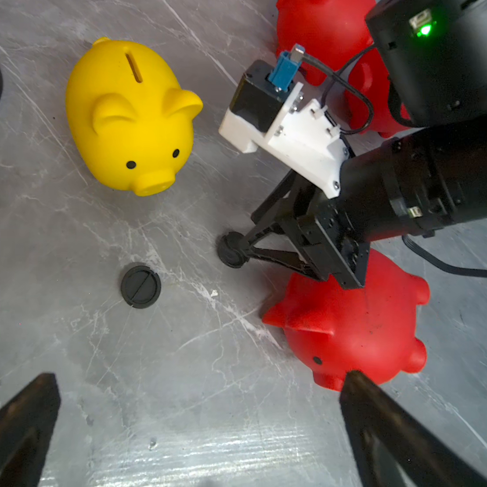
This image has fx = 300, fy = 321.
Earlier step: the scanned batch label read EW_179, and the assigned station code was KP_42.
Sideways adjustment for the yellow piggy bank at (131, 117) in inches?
1.9 left
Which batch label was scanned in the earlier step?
EW_179
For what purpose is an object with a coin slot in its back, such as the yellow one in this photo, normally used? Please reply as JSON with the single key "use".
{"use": "saving coins"}
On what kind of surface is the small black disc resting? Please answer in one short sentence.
The small black disc is resting on a grey, marble-patterned surface.
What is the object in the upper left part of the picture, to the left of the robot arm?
A yellow piggy bank
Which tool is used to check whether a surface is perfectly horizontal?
A spirit level
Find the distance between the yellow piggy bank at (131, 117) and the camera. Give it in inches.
7.9
